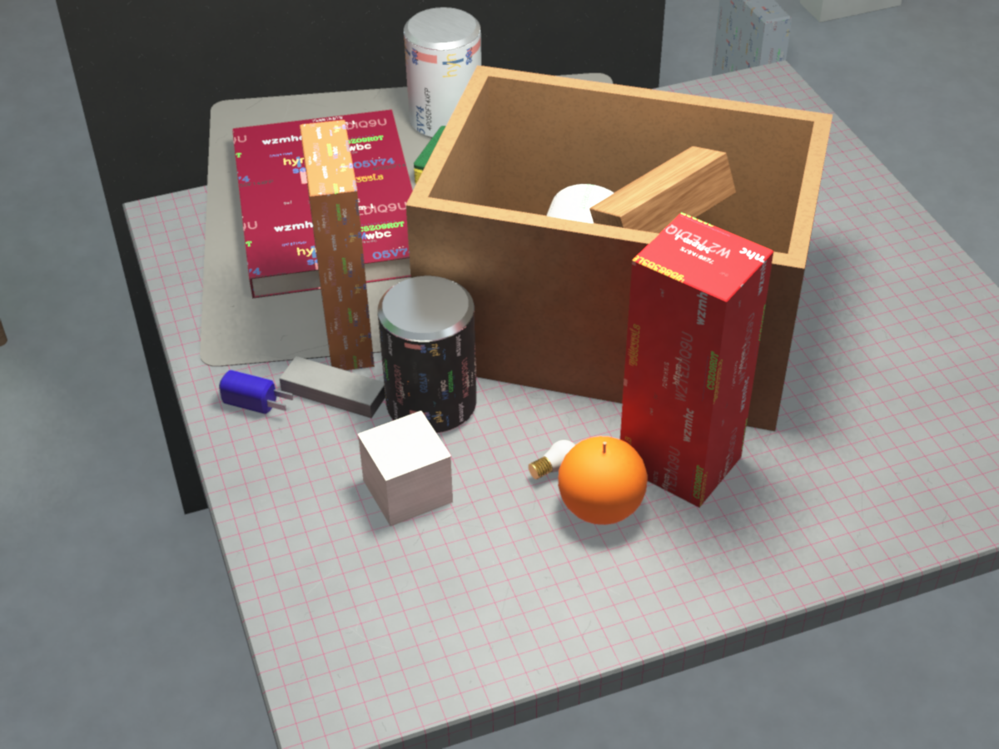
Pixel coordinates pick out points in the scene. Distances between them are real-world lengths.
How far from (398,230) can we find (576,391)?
0.244 m

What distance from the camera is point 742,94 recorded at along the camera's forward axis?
59.12 inches

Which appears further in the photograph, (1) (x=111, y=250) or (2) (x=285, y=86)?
(1) (x=111, y=250)

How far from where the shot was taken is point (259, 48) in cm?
168.0

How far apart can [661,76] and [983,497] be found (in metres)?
2.010

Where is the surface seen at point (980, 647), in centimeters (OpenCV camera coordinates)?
(65.5, 37.2, 196.9)

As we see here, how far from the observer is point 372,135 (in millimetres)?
1414

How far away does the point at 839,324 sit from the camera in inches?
49.07

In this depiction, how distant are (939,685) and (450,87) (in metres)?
1.076

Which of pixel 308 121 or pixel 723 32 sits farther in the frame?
pixel 723 32

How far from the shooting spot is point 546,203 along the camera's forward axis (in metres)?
1.298

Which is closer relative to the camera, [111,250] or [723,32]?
[111,250]

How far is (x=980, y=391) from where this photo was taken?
1.187 metres

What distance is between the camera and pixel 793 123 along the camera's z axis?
1.174m

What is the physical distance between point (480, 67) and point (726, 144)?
0.714ft

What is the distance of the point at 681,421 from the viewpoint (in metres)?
1.053

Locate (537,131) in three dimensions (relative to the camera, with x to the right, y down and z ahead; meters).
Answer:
(0.033, -0.210, 1.246)
